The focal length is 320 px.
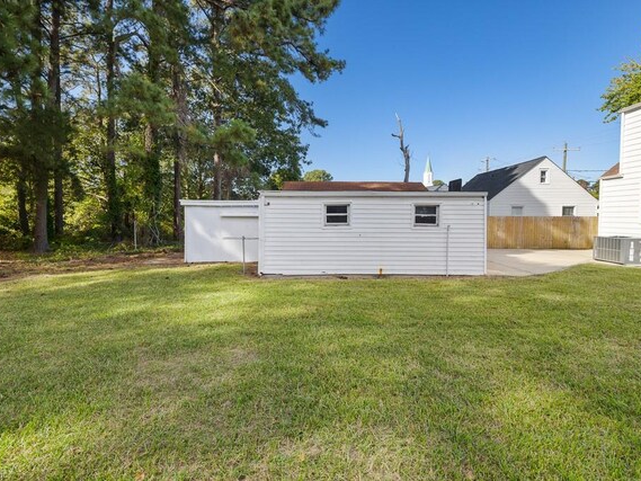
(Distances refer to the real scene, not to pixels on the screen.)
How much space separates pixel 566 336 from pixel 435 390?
98.7 inches

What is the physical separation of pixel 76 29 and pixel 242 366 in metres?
17.7

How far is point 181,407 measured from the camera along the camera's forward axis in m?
2.55

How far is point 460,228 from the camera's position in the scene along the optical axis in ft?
27.4

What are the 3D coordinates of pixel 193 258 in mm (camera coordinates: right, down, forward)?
(-4413, 631, 11113)

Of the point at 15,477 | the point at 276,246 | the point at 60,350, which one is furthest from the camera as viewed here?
the point at 276,246

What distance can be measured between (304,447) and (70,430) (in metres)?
1.66

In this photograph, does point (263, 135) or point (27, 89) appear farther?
point (263, 135)

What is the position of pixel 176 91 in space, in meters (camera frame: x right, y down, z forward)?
(-6.58, -6.81, 14.64)

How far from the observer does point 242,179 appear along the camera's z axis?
22.3 m

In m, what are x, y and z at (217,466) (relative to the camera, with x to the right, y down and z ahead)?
(-0.62, 1.38, 1.94)

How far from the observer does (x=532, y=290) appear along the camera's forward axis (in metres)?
6.65

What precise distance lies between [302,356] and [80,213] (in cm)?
1824

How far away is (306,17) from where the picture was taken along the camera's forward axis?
12.1 m

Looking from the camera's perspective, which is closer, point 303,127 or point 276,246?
point 276,246

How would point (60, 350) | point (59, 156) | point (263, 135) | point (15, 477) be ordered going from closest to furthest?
point (15, 477), point (60, 350), point (59, 156), point (263, 135)

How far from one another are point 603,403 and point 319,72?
14.4 metres

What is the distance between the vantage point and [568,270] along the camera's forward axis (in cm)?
875

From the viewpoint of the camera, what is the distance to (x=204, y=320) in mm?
4767

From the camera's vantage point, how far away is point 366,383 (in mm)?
2871

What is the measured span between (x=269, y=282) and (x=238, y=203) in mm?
4554

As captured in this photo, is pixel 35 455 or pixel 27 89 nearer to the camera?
pixel 35 455

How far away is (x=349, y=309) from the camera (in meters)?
5.30
